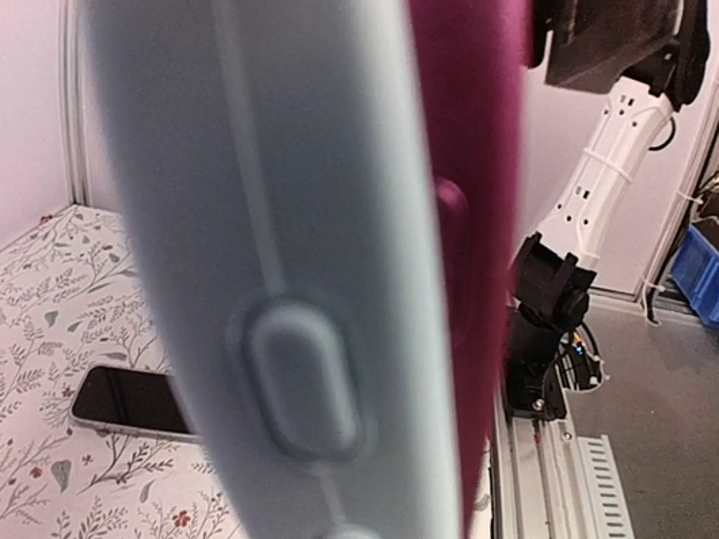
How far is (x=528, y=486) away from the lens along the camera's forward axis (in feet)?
1.189

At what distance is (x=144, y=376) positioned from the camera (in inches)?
16.25

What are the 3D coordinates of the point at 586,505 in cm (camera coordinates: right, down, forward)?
(20.1, 21.4, 34.4)

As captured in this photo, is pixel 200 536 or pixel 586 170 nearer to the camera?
pixel 200 536

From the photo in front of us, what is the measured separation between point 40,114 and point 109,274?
33.5 centimetres

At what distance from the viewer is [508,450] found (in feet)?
1.326

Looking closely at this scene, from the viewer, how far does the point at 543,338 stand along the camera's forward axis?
46.8 cm

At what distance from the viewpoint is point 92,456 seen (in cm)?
33.0

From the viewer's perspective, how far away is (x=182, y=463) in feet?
1.134

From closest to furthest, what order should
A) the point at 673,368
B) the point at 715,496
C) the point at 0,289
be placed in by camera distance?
the point at 715,496 < the point at 0,289 < the point at 673,368

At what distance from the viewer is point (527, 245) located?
1.504 ft

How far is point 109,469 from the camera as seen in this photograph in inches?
12.74

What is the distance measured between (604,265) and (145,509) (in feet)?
2.296

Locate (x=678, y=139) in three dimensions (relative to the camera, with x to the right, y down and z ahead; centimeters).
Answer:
(46.9, -19.2, 55.0)

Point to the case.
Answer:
(280, 255)

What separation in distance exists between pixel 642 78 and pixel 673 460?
1.323 ft

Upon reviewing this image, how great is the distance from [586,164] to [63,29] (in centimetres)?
80.9

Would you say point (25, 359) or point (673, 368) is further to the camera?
point (673, 368)
